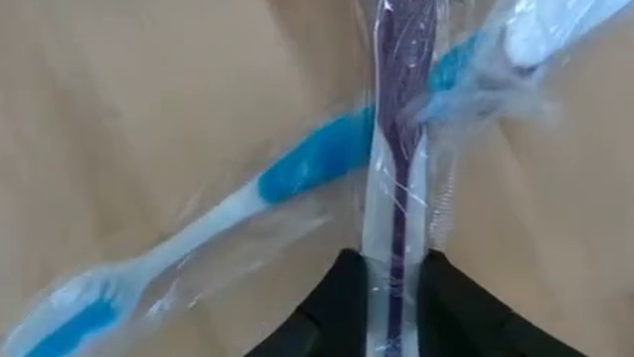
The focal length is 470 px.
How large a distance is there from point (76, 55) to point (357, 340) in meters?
0.09

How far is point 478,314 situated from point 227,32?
0.08 metres

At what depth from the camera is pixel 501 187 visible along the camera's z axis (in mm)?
110

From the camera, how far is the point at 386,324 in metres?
0.10

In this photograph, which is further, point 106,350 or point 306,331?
point 106,350

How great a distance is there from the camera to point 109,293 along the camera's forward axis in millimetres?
114

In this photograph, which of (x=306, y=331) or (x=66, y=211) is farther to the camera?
(x=66, y=211)

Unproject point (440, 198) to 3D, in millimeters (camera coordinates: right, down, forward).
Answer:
(29, 5, 110)

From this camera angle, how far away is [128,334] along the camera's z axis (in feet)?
0.38

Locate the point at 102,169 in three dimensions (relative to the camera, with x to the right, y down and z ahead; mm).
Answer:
(-50, -2, 113)

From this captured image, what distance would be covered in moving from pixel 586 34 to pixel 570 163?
0.03 meters

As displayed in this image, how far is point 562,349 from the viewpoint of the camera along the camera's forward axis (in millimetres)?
61

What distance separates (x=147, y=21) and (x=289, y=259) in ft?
0.21

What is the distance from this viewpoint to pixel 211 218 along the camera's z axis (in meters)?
0.11

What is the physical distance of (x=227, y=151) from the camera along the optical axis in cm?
11.2

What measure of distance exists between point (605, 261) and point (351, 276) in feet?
0.22

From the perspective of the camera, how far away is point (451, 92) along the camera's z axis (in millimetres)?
104

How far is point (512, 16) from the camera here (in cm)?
10.4

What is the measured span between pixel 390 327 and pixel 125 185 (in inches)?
2.72

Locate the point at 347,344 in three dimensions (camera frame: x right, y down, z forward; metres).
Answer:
(0.004, 0.023, 0.063)
